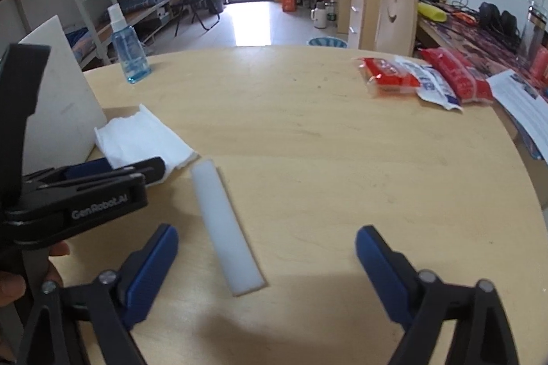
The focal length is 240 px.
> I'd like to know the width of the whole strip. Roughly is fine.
about 22 mm
